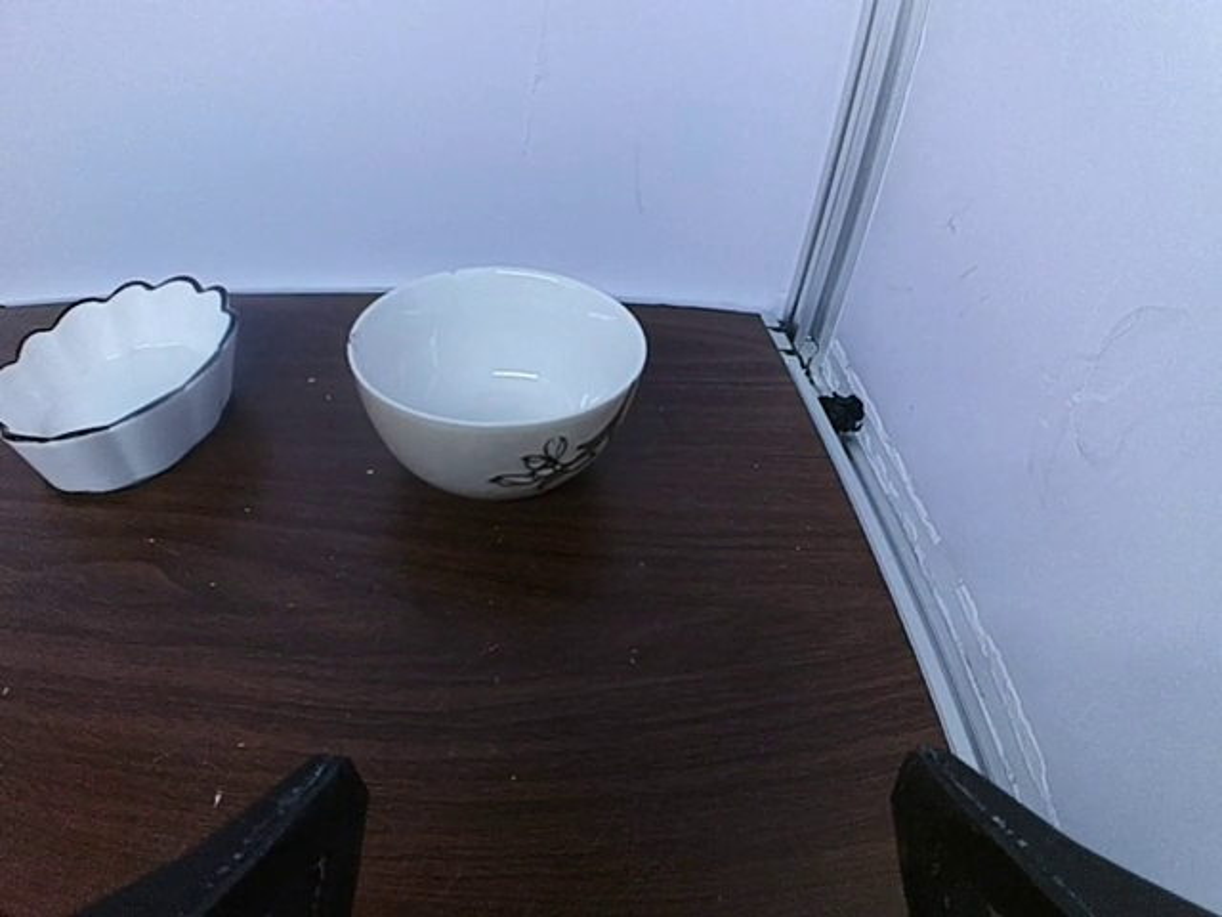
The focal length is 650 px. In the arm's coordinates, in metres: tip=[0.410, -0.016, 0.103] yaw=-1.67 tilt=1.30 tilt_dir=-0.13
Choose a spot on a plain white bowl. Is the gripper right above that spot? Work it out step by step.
Plain white bowl: pixel (499, 373)
Spot straight below the gripper: (593, 908)
Offset right in the image ≈ -0.051 m
Offset up in the image ≈ 0.214 m
Image right, in the arm's axes = (cos(yaw), sin(yaw)) = (cos(-1.67), sin(-1.67)) = (-0.099, -0.995)
Image up, in the arm's axes = (-sin(yaw), cos(yaw)) = (0.995, -0.099)
Move = offset right × image right + offset up × image up = -0.051 × (-0.099, -0.995) + 0.214 × (0.995, -0.099) = (0.218, 0.030) m
New position = tip + move = (0.410, -0.016) + (0.218, 0.030) = (0.628, 0.014) m
Distance to move = √(0.218² + 0.030²) = 0.220 m
Lined up (within 0.02 m)? 0.220 ≥ 0.02, so no
